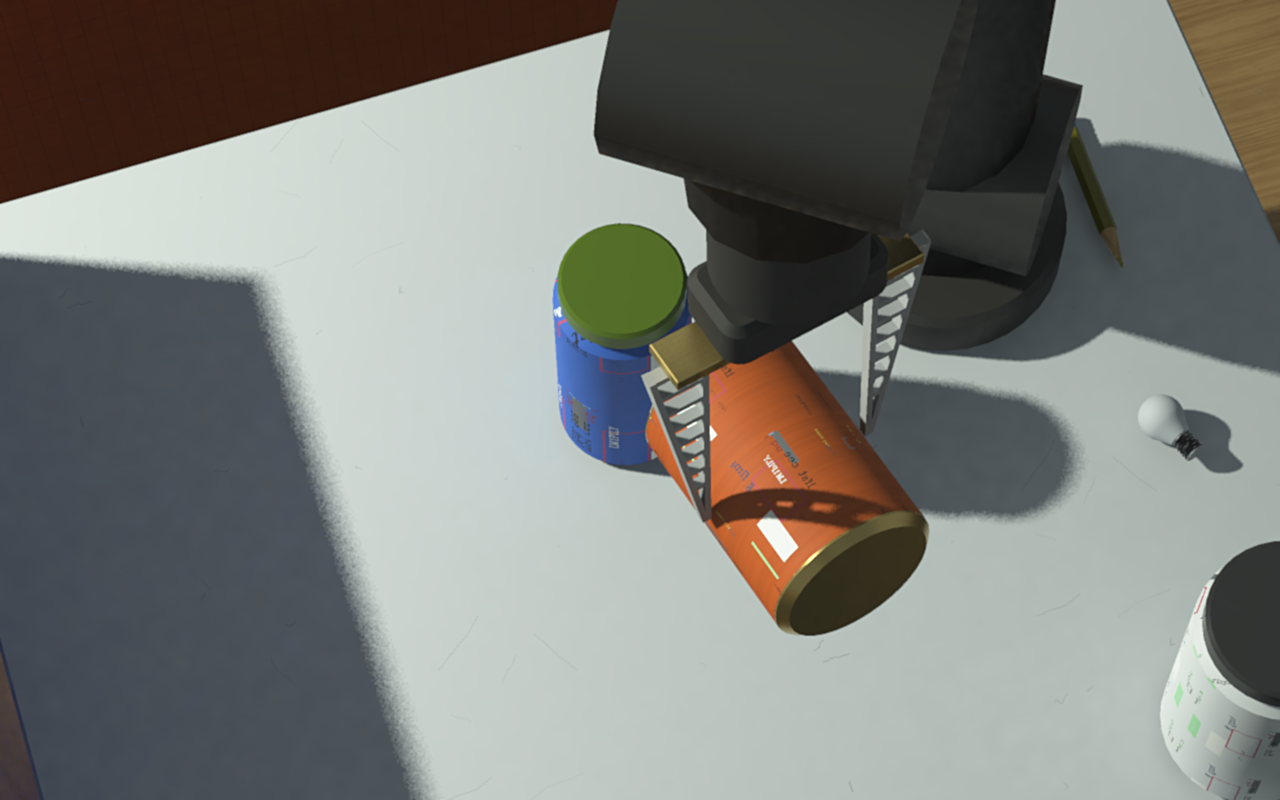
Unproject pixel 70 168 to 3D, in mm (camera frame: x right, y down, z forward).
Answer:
(-360, -147, 2269)

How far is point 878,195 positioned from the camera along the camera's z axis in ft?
3.935

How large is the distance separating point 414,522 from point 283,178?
216 mm

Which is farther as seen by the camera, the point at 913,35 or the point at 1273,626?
the point at 1273,626

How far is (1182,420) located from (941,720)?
0.204m

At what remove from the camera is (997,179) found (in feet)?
5.827

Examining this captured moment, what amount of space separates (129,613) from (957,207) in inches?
18.47

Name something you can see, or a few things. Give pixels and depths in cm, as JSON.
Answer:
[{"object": "jar", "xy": [613, 334], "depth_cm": 173.0}, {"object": "pencil", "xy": [1093, 194], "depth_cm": 192.2}]

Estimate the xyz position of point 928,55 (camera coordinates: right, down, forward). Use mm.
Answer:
(95, -113, 1179)

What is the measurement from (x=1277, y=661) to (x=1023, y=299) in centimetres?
28.6

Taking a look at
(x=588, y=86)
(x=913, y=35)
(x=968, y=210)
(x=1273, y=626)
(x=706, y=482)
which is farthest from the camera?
(x=588, y=86)

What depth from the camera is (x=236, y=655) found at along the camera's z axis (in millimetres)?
1824

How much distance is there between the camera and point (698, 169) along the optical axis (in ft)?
4.009

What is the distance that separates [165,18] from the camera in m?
2.151

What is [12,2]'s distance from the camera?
2.084 metres

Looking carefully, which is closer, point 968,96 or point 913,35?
point 913,35

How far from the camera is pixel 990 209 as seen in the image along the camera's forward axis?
1.783 metres

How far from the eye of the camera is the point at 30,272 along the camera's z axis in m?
1.916
